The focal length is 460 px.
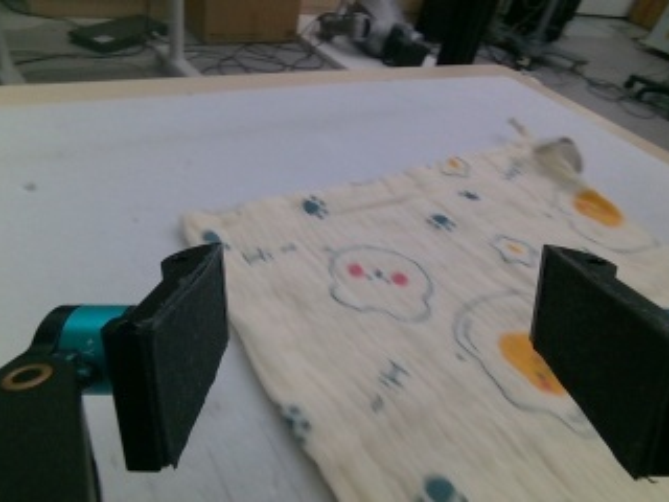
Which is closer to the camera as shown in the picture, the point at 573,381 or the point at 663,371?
the point at 663,371

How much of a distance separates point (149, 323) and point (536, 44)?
11.644ft

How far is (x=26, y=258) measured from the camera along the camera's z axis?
0.20 metres

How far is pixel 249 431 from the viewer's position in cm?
16.1

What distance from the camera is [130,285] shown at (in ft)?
0.65

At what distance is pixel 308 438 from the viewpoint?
164 mm

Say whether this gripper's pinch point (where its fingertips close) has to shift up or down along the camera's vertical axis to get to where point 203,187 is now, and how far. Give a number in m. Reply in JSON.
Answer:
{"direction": "up", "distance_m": 0.044}

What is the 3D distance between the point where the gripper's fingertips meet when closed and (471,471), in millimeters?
99

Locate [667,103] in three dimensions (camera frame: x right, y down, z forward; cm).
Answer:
(213.0, -94.2, 286.4)

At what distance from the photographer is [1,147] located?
0.25 metres

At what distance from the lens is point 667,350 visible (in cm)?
6.5

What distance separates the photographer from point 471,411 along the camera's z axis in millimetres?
185

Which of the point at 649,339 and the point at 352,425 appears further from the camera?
the point at 352,425

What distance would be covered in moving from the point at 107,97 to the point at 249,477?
281mm

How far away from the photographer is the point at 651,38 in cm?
365.2

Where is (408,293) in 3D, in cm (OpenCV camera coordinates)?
(3.8, 2.2, 23.0)

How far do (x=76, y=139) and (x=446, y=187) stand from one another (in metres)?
0.24

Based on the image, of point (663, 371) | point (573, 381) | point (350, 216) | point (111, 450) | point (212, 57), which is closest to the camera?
point (663, 371)

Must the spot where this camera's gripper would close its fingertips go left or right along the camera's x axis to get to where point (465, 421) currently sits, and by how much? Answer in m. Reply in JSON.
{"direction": "right", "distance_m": 0.042}

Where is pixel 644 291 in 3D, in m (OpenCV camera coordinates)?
(0.188, 0.025, 0.272)

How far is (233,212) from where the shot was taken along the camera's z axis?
250mm

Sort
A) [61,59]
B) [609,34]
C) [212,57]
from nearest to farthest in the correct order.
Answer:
[61,59] → [212,57] → [609,34]

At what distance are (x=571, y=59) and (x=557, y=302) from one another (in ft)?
11.49

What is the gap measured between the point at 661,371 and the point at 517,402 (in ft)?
0.45

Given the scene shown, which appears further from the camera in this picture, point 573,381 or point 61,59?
point 61,59

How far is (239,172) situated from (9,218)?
121mm

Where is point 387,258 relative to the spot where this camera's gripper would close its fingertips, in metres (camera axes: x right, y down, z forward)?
(0.019, -0.004, 0.134)
